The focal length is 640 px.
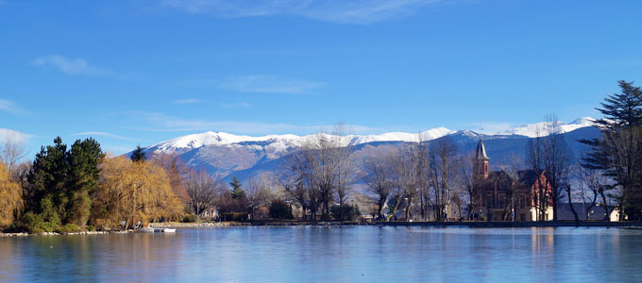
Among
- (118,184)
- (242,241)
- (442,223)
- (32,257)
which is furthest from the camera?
(442,223)

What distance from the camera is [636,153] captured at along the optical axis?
6762 centimetres

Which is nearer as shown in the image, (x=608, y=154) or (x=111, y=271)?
(x=111, y=271)

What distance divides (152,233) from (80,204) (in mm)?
6918

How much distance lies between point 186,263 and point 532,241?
22.0 m

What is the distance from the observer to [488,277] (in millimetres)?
20656

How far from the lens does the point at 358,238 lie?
46.5m

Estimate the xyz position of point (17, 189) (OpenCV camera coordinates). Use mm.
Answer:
(-25981, 4081, 54844)

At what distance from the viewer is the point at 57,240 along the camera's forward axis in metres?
45.6

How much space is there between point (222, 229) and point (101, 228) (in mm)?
14786

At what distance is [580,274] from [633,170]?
173 ft

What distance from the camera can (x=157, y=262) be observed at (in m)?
26.8

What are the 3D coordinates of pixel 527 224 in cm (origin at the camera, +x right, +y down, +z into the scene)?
(2272, 910, 7056)

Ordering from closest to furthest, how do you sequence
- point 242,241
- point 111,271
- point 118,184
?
point 111,271 < point 242,241 < point 118,184

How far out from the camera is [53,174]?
5803 cm

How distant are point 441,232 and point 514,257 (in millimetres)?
27943

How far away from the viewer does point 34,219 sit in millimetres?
54219

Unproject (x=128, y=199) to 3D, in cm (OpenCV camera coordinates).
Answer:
(-1857, 561, 6194)

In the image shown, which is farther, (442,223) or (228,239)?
(442,223)

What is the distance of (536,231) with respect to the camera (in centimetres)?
5494

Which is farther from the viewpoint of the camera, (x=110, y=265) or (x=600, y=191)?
(x=600, y=191)

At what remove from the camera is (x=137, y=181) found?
62250mm

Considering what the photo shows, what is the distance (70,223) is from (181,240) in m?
17.3
